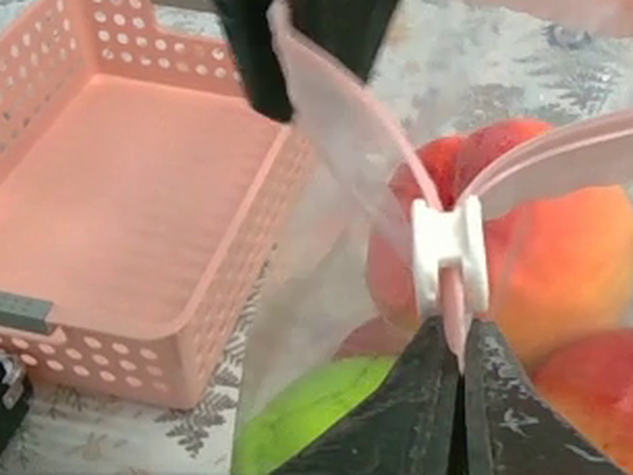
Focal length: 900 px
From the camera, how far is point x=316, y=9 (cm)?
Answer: approx. 17.7 centimetres
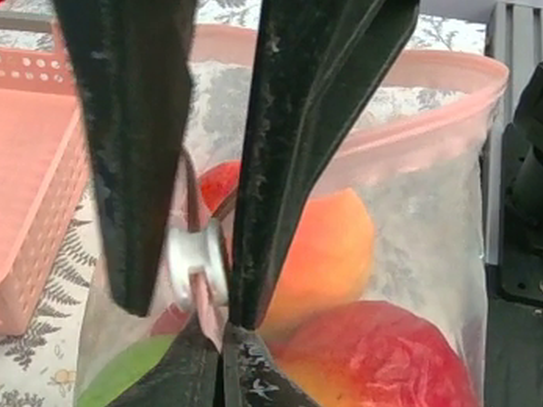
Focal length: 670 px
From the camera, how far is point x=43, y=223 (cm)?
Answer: approx. 48.4 centimetres
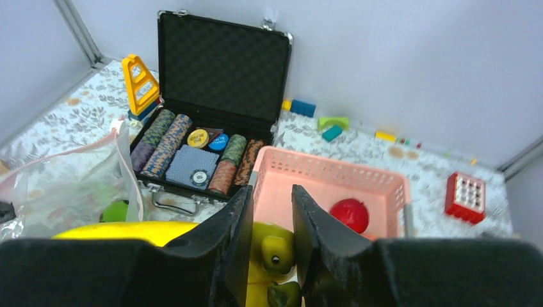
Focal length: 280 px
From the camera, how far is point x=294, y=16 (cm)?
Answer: approx. 56.6 centimetres
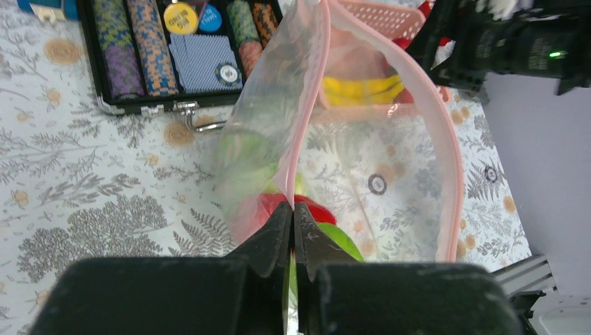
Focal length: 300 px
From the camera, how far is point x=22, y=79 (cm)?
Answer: approx. 37.2 centimetres
